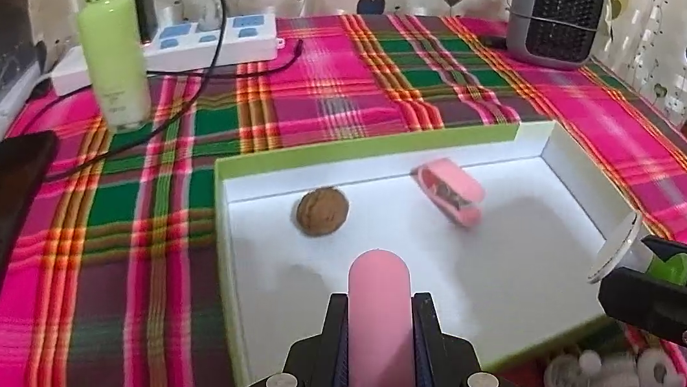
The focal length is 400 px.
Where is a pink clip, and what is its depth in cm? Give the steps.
Location: (442, 180)
Edges: (425, 164), (480, 215)
Size in pixels = √((480 − 425)² + (215 − 164)²) = 75 px
Real size ≈ 4.6 cm
Depth = focal length × real size ÷ size in pixels = 400 × 4.6 ÷ 75 = 24.5 cm
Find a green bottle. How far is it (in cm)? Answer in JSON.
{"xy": [107, 22], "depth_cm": 21.2}
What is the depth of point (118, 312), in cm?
17.5
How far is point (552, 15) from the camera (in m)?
0.384
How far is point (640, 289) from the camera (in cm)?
11.1
